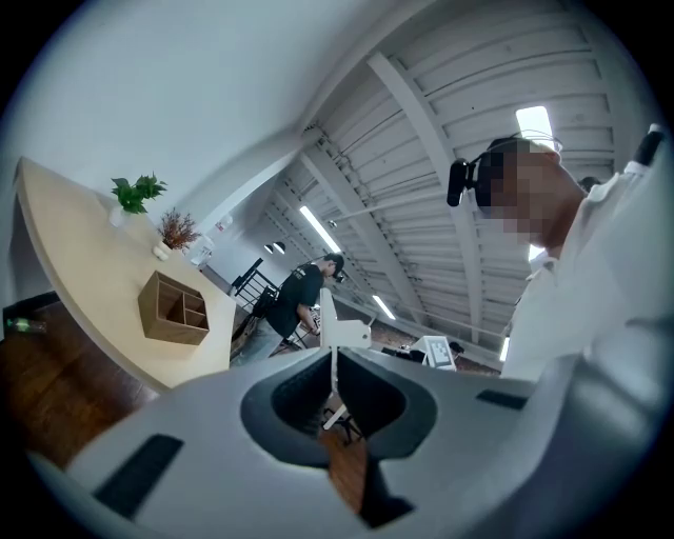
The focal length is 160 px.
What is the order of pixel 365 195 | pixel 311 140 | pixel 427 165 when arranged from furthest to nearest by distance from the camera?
1. pixel 365 195
2. pixel 311 140
3. pixel 427 165

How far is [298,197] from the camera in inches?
148.60

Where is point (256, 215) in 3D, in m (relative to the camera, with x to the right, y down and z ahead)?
(-2.411, -1.631, 4.433)

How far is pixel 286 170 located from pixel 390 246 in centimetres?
272.1

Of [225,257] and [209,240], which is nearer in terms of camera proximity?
[209,240]

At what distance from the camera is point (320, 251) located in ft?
15.21

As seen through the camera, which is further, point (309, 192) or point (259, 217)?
point (259, 217)

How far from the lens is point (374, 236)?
275.7cm

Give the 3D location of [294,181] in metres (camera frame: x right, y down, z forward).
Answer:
(-0.942, -1.986, 3.306)

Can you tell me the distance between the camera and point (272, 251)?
15.298 ft

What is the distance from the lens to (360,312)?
15.954 feet

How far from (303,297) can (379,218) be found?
6.930ft

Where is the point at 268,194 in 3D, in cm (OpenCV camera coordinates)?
(-171.8, -189.6, 366.1)

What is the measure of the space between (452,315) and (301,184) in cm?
470.6

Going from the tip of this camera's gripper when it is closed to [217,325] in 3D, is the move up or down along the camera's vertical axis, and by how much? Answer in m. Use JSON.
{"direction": "down", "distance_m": 0.210}

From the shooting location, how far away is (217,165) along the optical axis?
1.14 m

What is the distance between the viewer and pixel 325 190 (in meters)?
2.33

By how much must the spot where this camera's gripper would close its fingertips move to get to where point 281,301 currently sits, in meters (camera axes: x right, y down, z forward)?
(-0.401, 0.186, 1.006)

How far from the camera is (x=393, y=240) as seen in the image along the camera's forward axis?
284.6 cm

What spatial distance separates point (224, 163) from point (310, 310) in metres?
1.61

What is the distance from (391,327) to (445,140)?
4.71 metres

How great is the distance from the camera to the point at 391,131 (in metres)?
1.37

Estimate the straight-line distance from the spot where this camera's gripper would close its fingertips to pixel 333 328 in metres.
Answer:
0.13

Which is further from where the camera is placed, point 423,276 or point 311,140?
point 423,276

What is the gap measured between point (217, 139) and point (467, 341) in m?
5.75

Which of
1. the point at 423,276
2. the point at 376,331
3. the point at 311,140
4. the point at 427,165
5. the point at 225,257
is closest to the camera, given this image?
the point at 427,165

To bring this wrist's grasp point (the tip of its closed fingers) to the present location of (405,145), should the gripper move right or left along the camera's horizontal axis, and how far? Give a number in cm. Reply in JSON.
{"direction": "right", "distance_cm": 76.0}
